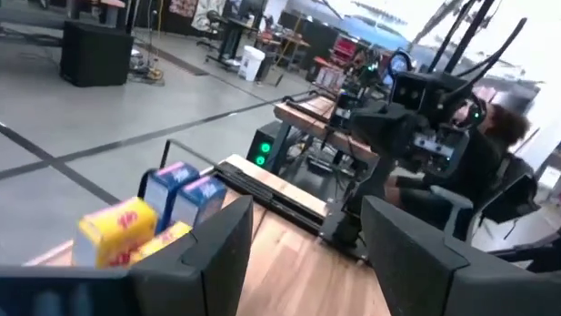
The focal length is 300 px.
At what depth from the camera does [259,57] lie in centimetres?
544.0

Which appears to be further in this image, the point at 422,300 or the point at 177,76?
the point at 177,76

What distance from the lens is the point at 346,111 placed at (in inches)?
17.10

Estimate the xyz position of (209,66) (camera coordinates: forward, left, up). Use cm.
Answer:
(559.4, 134.6, 172.4)

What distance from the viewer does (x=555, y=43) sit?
12.627 feet

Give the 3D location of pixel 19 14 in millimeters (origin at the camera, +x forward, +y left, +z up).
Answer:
(2734, 2411, 1327)

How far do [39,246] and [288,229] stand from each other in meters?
1.309

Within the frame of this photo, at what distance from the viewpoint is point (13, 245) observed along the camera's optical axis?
4.281 feet

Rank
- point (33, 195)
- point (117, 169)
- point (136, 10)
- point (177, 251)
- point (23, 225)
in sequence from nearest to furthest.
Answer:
point (177, 251) < point (23, 225) < point (33, 195) < point (117, 169) < point (136, 10)

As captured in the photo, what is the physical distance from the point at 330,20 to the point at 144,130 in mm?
3861

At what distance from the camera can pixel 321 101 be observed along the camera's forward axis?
233.0 centimetres

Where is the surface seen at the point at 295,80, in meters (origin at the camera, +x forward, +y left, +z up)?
(5.588, -0.292, 1.466)

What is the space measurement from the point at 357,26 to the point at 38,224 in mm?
5001

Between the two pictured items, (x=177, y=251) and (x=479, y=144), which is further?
(x=479, y=144)

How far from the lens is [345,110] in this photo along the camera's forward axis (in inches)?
17.21

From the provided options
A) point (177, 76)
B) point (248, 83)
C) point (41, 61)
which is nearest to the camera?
point (41, 61)

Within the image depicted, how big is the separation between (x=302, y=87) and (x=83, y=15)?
11.331 feet

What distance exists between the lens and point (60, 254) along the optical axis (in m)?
0.395

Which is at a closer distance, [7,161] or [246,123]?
[7,161]

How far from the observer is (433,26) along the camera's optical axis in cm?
439.5

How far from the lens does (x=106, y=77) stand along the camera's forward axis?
3146 mm

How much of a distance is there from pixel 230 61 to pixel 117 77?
2.957m

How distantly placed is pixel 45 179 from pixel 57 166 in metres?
0.159
